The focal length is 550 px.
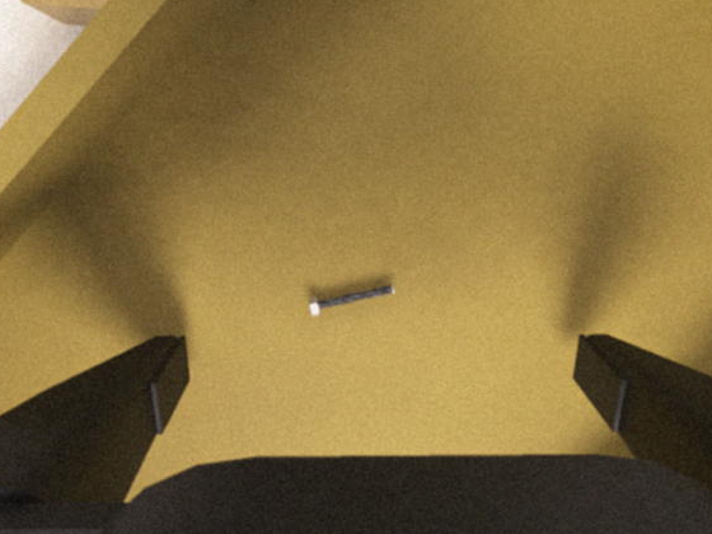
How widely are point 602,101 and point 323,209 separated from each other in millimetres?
79

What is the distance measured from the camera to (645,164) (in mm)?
148

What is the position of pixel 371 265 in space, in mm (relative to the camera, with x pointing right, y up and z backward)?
(4, 1, -148)

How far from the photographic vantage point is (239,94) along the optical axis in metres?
0.137

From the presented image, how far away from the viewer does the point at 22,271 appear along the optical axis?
0.142 metres

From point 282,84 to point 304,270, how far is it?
0.157 ft

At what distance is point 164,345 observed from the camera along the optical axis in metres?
0.135

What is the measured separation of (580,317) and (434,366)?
44mm

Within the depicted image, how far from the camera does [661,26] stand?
14.1 centimetres

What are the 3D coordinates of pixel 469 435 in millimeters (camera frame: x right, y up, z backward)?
(34, -50, -161)

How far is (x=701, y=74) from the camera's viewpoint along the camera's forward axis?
0.473 ft

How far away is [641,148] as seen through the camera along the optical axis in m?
0.147

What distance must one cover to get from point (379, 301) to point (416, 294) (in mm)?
10

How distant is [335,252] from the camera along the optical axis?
0.482 feet
